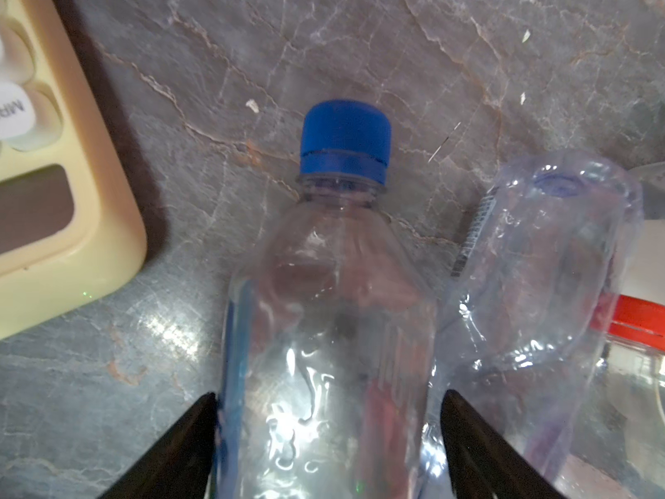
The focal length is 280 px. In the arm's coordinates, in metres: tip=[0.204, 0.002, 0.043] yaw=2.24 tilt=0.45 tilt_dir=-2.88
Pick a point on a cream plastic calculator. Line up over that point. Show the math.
Cream plastic calculator: pixel (19, 216)
Spot straight below the gripper: (310, 358)
Offset right in the picture ≈ -0.095 m
Offset up in the picture ≈ 0.060 m
Picture right, in the arm's axes = (cos(yaw), sin(yaw)) = (cos(2.24), sin(2.24)) = (-0.620, 0.784)
Picture up, in the arm's axes = (-sin(yaw), cos(yaw)) = (-0.784, -0.620)
Move = offset right * picture right + offset up * picture up = -0.095 * (-0.620, 0.784) + 0.060 * (-0.784, -0.620) = (0.012, -0.112) m
Target = tip + move = (0.204, 0.002) + (0.012, -0.112) = (0.216, -0.110) m
Distance to move = sqrt(0.012^2 + (-0.112)^2) = 0.113 m
Lined up to begin with (within 0.02 m)? 0.113 >= 0.02, so no
